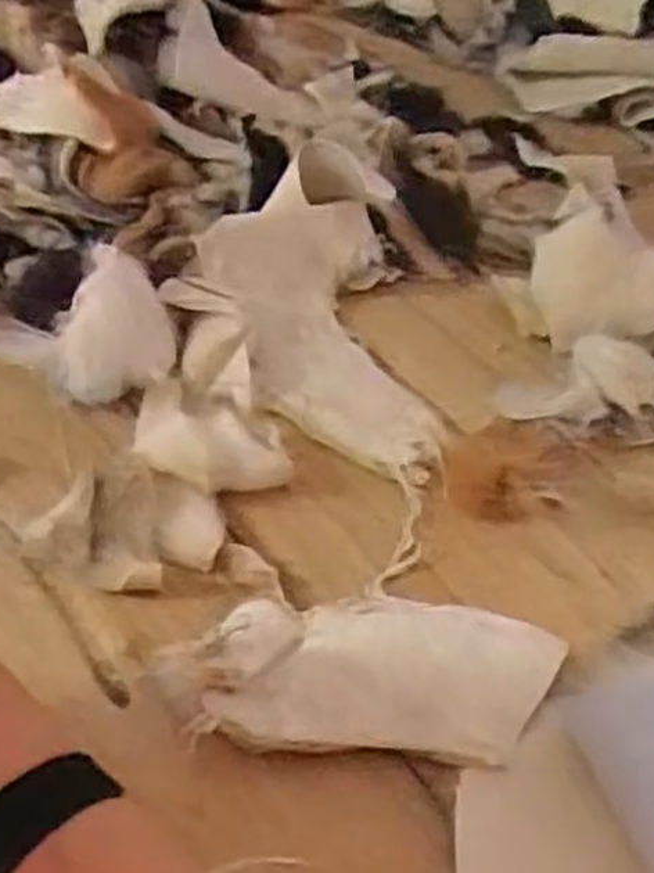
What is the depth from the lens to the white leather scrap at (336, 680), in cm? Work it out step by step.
Opposite edges: (155, 657), (550, 688)
Actual size across the view ≈ 18.3 cm
Apparent size = √((550 - 155)² + (688 - 657)²) = 396 px
Focal length ≈ 980 px
Depth = focal length · actual size / apparent size = 980 · 18.3 / 396 = 45.3 cm
